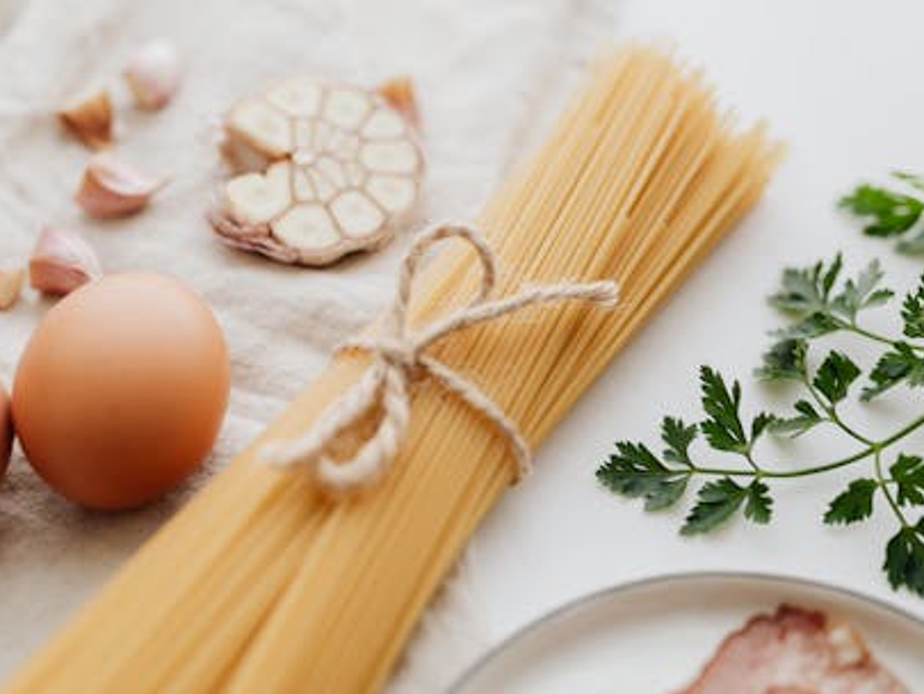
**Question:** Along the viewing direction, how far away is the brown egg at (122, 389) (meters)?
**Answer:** About 0.456 m.

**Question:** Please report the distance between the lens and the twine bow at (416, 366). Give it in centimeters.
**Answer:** Depth: 47.1 cm.

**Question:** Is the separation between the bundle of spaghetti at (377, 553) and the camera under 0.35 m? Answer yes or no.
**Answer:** no

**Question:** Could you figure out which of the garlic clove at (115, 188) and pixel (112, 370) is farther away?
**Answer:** the garlic clove at (115, 188)

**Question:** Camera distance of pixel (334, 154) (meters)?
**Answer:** It's about 0.554 m away.

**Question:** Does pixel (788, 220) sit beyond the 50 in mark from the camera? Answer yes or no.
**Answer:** no

